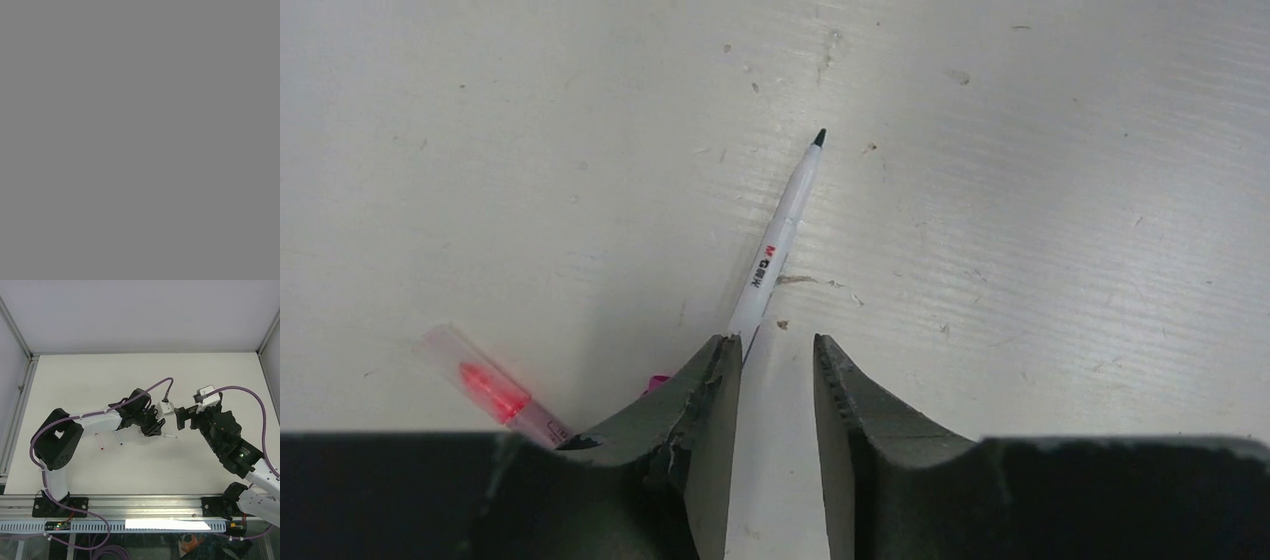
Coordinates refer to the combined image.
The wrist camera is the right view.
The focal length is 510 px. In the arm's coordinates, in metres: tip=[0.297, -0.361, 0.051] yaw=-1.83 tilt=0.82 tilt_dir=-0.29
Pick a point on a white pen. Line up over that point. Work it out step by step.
White pen: at (782, 228)
Going straight down, the gripper lands at: (776, 329)
Gap right in the image ≈ 0.003 m
Gap up in the image ≈ 0.036 m
Image right, in the arm's axes = (cos(yaw), sin(yaw)) = (cos(-1.83), sin(-1.83)) = (-0.256, -0.967)
Image up, in the arm's axes = (-sin(yaw), cos(yaw)) = (0.967, -0.256)
Move = gap right * image right + gap up * image up = 0.003 * (-0.256, -0.967) + 0.036 * (0.967, -0.256) = (0.034, -0.012) m
Goal = tip + move = (0.297, -0.361) + (0.034, -0.012) = (0.331, -0.373) m
Distance to move = sqrt(0.034^2 + (-0.012)^2) = 0.036 m
Lined up to begin with (within 0.02 m)? 0.036 >= 0.02, so no
